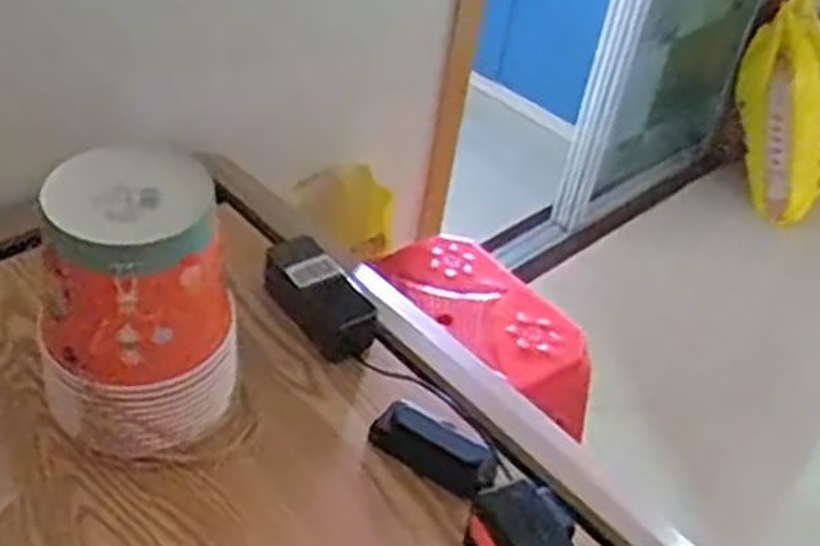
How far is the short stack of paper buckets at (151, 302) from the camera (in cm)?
77.7
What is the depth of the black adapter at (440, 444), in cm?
80.3
